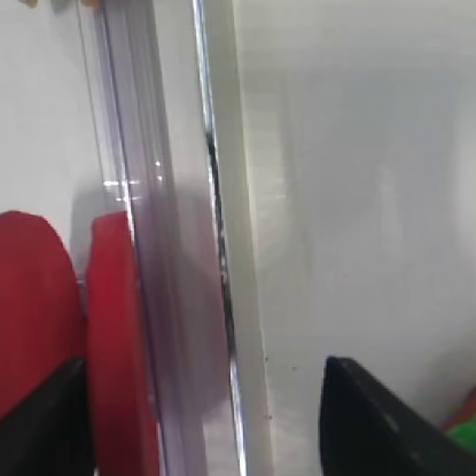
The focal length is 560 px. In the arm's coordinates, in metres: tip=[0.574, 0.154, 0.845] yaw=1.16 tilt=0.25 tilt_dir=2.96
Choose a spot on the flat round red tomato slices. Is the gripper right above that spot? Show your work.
Flat round red tomato slices: at (9, 333)
Where the gripper would land: (216, 315)
Offset right in the picture ~ -0.042 m
Offset up in the picture ~ 0.010 m (measured in the arm's xy plane; from this camera angle, the point appears below the landing spot)
Picture right, in the arm's axes = (cos(yaw), sin(yaw)) = (cos(1.16), sin(1.16)) = (0.399, 0.917)
Picture up, in the arm's axes = (-sin(yaw), cos(yaw)) = (-0.917, 0.399)
Move = offset right * picture right + offset up * picture up = -0.042 * (0.399, 0.917) + 0.010 * (-0.917, 0.399) = (-0.026, -0.035) m
Goal = tip + move = (0.574, 0.154) + (-0.026, -0.035) = (0.548, 0.119) m
Length of the move = sqrt((-0.026)**2 + (-0.035)**2) = 0.044 m
Lined up (within 0.02 m)? 0.044 >= 0.02, so no
